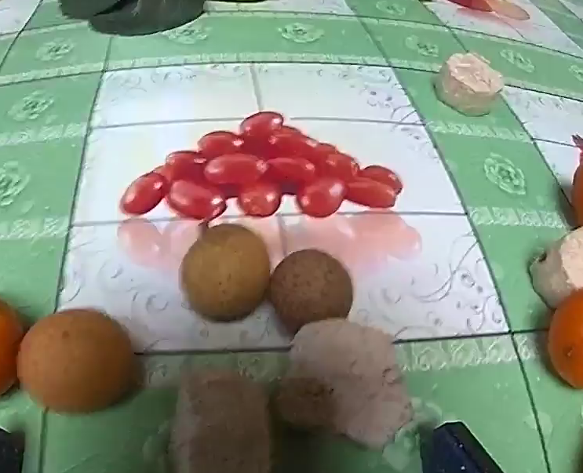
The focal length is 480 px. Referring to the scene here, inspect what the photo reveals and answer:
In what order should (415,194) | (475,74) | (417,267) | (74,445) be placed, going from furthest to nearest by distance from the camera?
1. (475,74)
2. (415,194)
3. (417,267)
4. (74,445)

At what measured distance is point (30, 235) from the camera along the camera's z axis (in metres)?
0.141

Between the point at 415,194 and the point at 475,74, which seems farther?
the point at 475,74

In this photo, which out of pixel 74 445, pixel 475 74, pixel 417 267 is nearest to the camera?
pixel 74 445

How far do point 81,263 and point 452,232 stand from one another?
0.397ft

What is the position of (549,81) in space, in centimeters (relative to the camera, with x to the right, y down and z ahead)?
(15.8, -9.6, 25.3)

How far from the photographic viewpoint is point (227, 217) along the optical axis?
0.153 m

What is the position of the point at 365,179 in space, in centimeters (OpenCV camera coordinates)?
(2.6, -2.1, 17.1)

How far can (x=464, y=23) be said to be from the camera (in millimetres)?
284

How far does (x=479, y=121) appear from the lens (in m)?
0.207

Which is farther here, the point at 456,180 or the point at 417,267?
the point at 456,180

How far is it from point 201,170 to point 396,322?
83 millimetres

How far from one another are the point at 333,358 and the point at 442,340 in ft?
0.144

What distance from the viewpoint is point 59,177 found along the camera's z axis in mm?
157

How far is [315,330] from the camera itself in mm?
110

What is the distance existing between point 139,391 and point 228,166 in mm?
85

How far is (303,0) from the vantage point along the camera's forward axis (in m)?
0.272

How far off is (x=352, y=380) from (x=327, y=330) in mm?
13

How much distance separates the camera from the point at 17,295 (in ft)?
0.414

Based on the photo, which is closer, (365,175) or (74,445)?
(74,445)

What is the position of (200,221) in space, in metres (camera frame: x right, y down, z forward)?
(-0.029, -0.005, 0.151)

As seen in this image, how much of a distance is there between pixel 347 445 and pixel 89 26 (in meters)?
0.243

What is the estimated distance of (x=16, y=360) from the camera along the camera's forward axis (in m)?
0.098
